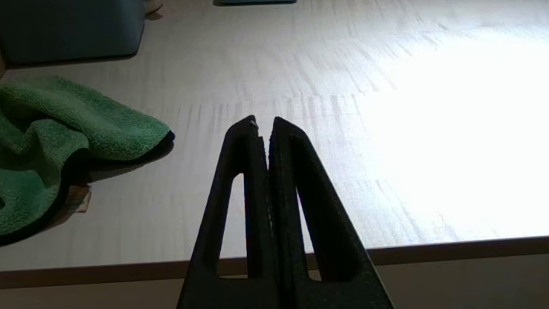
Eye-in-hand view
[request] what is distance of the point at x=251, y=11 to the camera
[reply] about 67.3 cm
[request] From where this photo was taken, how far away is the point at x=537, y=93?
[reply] about 49.9 cm
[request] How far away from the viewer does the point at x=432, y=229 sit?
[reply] about 36.0 cm
